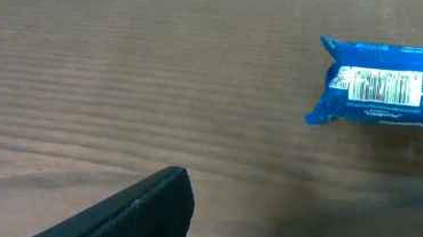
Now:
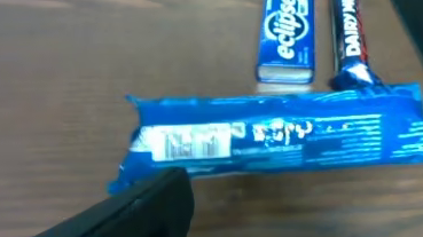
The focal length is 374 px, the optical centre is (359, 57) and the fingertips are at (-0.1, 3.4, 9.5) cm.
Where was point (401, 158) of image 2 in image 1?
out of view
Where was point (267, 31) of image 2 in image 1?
out of view
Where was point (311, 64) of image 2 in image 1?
out of view
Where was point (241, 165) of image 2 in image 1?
out of view
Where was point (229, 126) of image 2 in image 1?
[421, 76]
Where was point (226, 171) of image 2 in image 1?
[411, 121]
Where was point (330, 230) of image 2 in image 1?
out of view
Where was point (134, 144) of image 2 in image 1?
[333, 81]
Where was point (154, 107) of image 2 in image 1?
[350, 48]
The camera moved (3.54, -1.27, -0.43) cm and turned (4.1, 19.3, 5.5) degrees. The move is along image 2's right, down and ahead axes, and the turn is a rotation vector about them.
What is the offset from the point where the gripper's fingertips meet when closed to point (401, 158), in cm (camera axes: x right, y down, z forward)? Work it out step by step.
In image 1: out of view, so can't triangulate
Estimated depth ≈ 22.1 cm
Right of the camera = (x − centre x) × depth / focal length = (401 − 359) × 22.1 / 374 = 2.5 cm
Down from the camera = (y − centre y) × depth / focal length = (158 − 57) × 22.1 / 374 = 6.0 cm
From the fingertips = (right, down, depth) − fingertips = (2.5, 6.0, 22.1) − (-0.1, 3.4, 9.5) = (2.6, 2.6, 12.6) cm
Would the fingertips close on that exact spot? no
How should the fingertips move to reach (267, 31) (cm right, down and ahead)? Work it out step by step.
In image 1: out of view, so can't triangulate
Estimated depth ≈ 26.2 cm
Right of the camera = (x − centre x) × depth / focal length = (267 − 359) × 26.2 / 374 = -6.4 cm
Down from the camera = (y − centre y) × depth / focal length = (31 − 57) × 26.2 / 374 = -1.8 cm
From the fingertips = (right, down, depth) − fingertips = (-6.4, -1.8, 26.2) − (-0.1, 3.4, 9.5) = (-6.3, -5.2, 16.7) cm
Would the fingertips close on that exact spot? no
